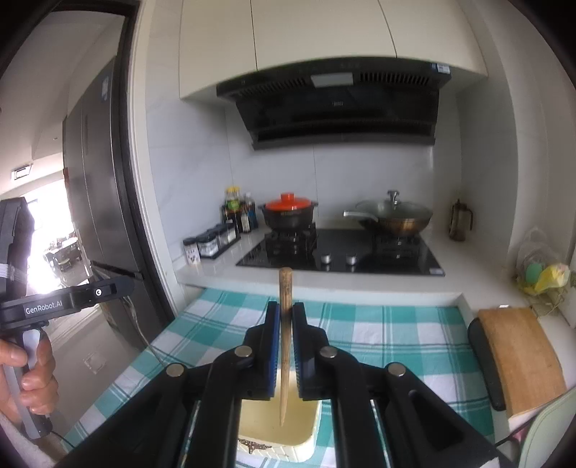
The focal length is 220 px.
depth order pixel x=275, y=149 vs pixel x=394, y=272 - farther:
pixel x=275, y=149
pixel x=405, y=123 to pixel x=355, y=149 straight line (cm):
29.1
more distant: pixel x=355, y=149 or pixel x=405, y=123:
pixel x=355, y=149
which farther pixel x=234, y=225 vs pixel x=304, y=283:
pixel x=234, y=225
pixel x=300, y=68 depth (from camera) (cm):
57.7
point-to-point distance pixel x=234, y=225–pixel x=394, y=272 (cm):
77.7
